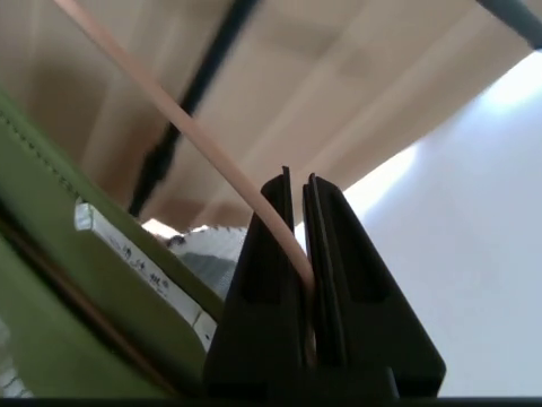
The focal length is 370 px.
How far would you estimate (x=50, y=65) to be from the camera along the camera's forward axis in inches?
25.55

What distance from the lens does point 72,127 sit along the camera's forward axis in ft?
2.611

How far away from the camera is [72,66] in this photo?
65.7cm

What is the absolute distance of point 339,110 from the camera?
0.851 metres

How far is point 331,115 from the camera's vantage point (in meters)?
0.863

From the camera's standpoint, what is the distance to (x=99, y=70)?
0.672 meters

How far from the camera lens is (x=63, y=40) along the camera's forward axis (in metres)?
0.608

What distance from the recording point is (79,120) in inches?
30.62

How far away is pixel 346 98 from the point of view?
0.819 metres
